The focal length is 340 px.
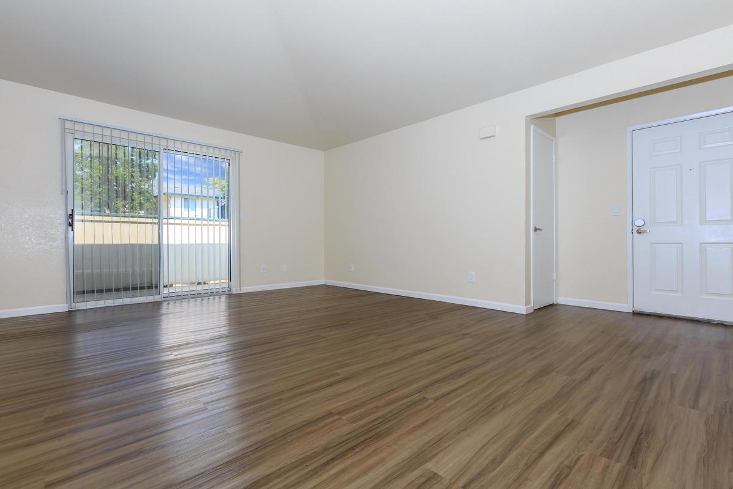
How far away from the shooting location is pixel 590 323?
11.4ft

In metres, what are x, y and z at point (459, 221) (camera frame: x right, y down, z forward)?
(1.24, -0.30, 4.55)

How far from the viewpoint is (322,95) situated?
4.29 meters

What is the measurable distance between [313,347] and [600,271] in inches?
144

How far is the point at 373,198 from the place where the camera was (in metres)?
5.79

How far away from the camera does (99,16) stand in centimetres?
284

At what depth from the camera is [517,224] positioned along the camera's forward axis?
156 inches

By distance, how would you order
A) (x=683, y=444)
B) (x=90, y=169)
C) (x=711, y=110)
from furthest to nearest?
(x=90, y=169), (x=711, y=110), (x=683, y=444)

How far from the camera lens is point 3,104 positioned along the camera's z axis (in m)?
3.74

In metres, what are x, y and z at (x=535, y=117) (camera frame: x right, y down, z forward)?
(1.99, -1.50, 4.05)

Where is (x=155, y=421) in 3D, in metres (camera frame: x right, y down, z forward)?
(-0.96, 0.81, 1.56)

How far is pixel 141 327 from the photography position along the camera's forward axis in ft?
10.7

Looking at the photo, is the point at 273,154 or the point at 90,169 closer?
the point at 90,169

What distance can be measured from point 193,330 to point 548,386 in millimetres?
2895

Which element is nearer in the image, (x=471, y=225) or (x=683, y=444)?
(x=683, y=444)

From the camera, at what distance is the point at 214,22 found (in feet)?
9.78

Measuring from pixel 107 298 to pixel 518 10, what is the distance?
5447 millimetres

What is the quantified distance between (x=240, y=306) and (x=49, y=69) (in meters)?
3.19

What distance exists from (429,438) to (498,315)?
8.77ft

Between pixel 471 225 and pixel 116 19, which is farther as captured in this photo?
pixel 471 225

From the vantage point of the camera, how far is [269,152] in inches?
233

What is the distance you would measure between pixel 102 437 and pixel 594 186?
510 cm

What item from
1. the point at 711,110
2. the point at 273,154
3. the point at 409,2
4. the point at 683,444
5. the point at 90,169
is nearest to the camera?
the point at 683,444
